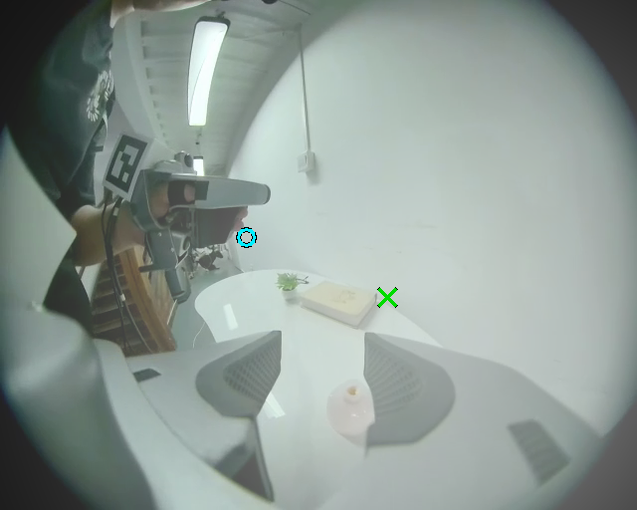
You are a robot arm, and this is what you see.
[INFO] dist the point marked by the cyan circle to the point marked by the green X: 2058 mm
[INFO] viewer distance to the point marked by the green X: 510 mm
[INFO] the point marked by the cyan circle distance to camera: 2040 mm
